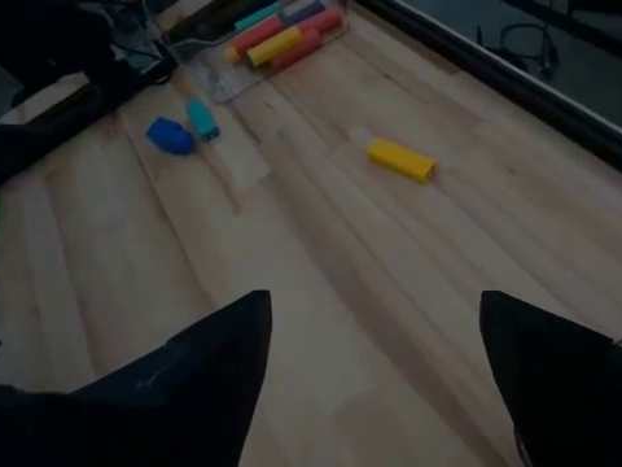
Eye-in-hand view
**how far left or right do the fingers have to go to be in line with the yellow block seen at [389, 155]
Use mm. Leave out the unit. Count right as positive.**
42

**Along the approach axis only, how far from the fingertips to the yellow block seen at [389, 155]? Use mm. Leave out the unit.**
355

